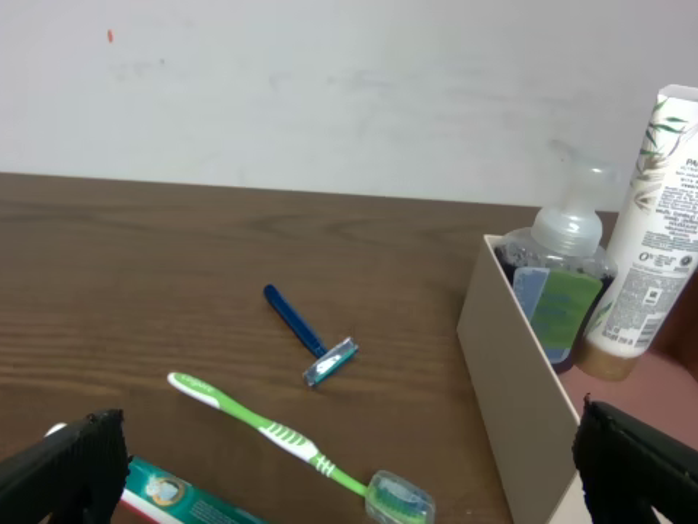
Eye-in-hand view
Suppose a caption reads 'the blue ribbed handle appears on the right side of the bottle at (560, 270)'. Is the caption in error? Yes
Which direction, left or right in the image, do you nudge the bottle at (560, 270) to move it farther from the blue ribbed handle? Right
